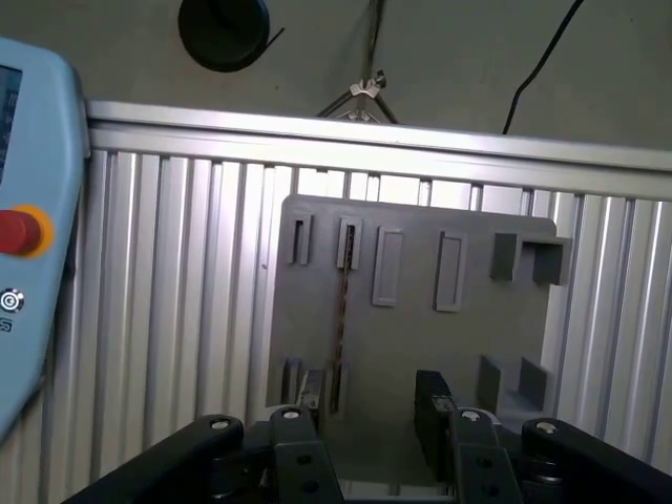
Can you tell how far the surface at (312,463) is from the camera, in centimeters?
9 cm, roughly.

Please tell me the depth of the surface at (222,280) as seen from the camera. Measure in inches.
13 in from the camera.

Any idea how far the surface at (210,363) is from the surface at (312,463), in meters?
About 0.25 m, straight-line.

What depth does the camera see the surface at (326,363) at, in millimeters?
That's 313 mm.

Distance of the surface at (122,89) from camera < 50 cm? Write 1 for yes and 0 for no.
0

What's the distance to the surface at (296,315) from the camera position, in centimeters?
About 31 cm.

